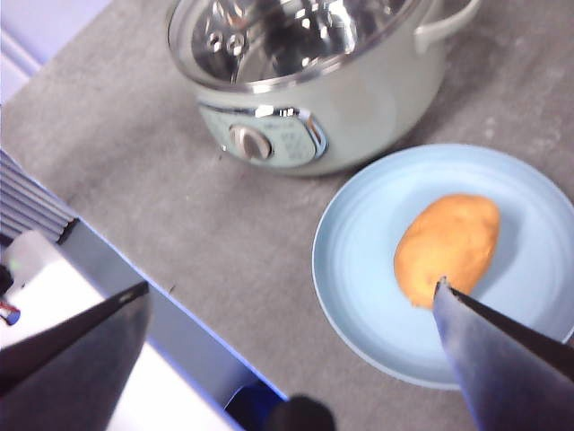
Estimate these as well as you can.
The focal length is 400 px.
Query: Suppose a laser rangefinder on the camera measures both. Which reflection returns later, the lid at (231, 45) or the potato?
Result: the lid
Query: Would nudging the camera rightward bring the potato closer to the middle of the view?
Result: yes
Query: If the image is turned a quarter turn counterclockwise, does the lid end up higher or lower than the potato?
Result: lower
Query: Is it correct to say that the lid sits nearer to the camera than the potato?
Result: no
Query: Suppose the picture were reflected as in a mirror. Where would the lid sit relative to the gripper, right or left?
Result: right
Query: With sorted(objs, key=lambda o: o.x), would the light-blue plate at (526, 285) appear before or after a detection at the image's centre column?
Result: after
